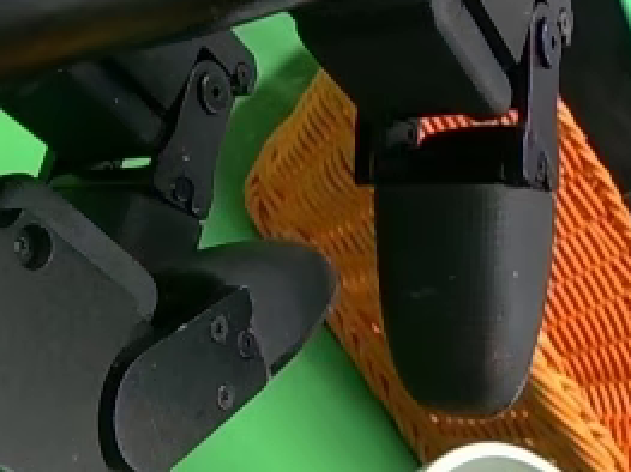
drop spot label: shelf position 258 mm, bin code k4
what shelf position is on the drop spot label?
258 mm
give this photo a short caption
robot gripper over a woven basket
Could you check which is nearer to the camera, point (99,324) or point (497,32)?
Point (99,324) is closest.
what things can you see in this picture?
black gripper fingers, an orange woven basket, a pale round rim, a green surface
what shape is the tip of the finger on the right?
rounded, like a blunt u
